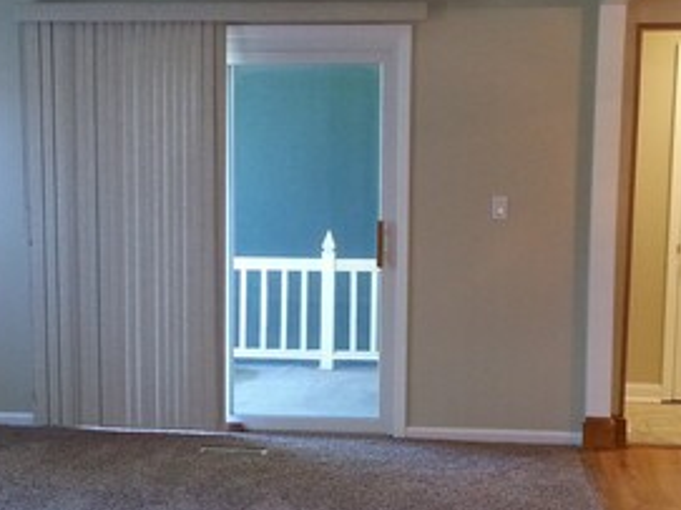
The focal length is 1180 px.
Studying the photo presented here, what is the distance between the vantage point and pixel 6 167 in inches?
233

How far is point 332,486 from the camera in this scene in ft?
16.0

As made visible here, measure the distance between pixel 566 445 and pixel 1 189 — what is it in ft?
10.1

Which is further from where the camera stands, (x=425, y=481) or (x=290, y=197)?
(x=290, y=197)

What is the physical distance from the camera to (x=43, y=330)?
5.93m

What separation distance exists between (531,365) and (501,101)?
50.0 inches

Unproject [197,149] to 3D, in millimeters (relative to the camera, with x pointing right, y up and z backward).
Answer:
(-691, 504, -5735)

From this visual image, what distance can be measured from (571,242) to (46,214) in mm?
2571

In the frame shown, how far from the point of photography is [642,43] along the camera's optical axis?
6.16 m

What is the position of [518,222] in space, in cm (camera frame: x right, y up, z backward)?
(85, 15, -565)

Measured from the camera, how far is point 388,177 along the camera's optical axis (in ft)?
18.8

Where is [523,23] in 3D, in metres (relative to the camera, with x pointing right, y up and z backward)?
(0.86, 1.07, -5.60)

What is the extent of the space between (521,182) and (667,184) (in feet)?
4.69

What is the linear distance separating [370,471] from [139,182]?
184 centimetres

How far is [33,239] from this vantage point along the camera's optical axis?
590 cm

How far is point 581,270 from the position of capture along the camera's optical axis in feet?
18.5

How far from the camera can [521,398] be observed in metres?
5.72

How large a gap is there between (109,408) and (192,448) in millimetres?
632

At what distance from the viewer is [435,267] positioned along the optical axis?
5709mm
